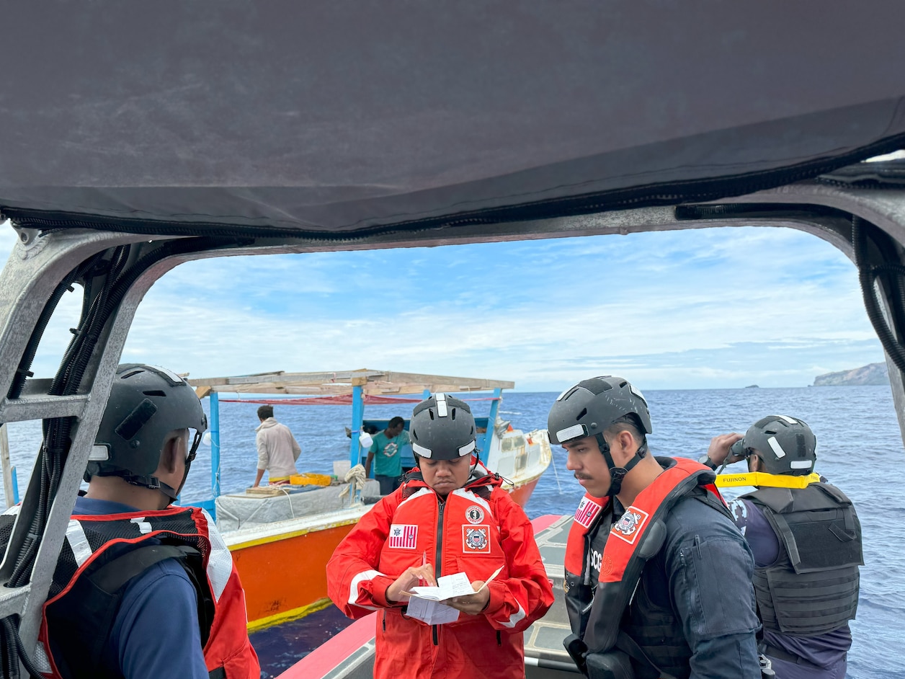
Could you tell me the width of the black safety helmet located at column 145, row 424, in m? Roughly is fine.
About 0.23 m.
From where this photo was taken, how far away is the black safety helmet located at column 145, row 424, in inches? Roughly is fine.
The camera is 64 in from the black safety helmet located at column 145, row 424.
